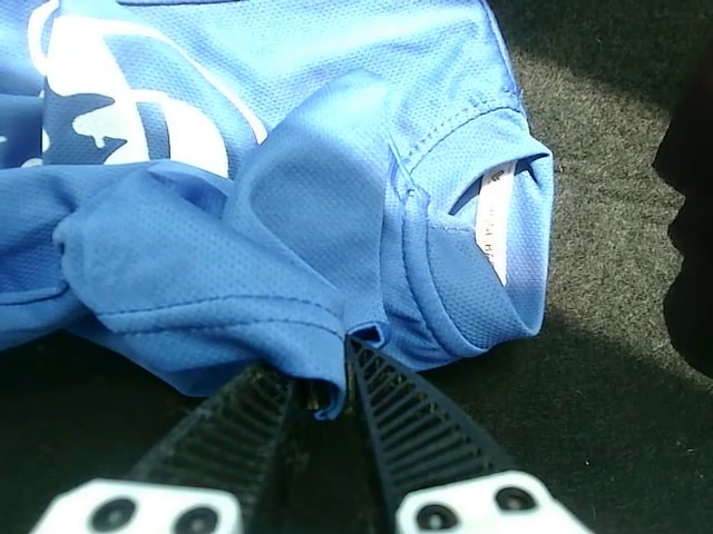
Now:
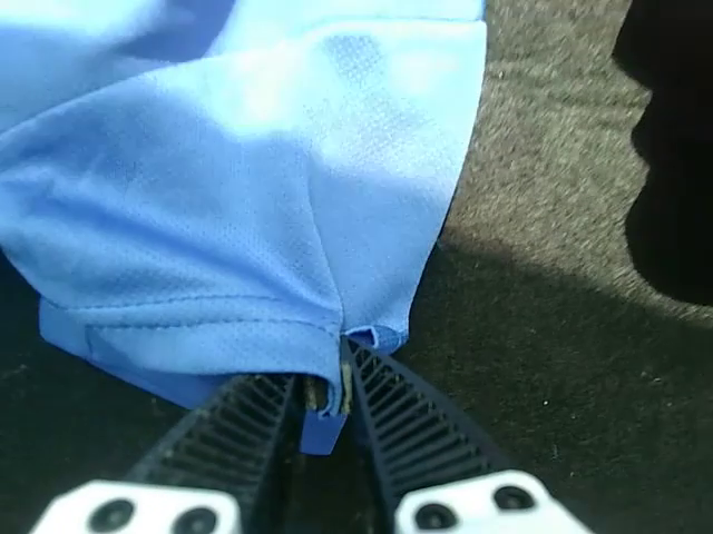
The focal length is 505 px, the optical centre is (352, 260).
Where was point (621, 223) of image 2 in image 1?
[660, 301]
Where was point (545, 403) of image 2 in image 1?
[587, 463]
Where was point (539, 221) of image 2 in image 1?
[589, 293]
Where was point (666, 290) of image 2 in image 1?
[699, 367]
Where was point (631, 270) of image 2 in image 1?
[668, 345]
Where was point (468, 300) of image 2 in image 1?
[523, 357]
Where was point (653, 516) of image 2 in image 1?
out of view
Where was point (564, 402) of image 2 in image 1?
[604, 464]
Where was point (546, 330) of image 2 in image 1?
[591, 393]
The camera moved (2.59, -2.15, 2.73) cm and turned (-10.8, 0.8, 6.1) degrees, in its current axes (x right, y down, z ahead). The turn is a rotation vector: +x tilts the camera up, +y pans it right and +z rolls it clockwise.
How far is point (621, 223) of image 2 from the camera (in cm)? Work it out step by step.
Same point in image 1: (660, 301)
Lens distortion: small
Without the rotation = (660, 301) rotated by (10.8, -0.8, -6.1) degrees = (651, 173)
Parallax in y = 173 - 223 = -50 px
Pixels from centre = 173 - 260 = -87 px
Depth = (focal length · move down - pixels from centre · move ahead) / parallax = (505 · (-2.15) - (-87) · 2.73) / (-50) = (-1085.75 - (-237.51)) / (-50) = -848.24 / (-50) = 17.0 cm
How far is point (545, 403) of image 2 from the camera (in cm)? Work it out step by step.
Same point in image 1: (587, 463)
Lens distortion: small
Without the rotation = (587, 463) rotated by (10.8, -0.8, -6.1) degrees = (581, 335)
Parallax in y = 335 - 403 = -68 px
Pixels from centre = 335 - 260 = 75 px
Depth = (focal length · move down - pixels from centre · move ahead) / parallax = (505 · (-2.15) - 75 · 2.73) / (-68) = (-1085.75 - 204.75) / (-68) = -1290.5 / (-68) = 19.0 cm
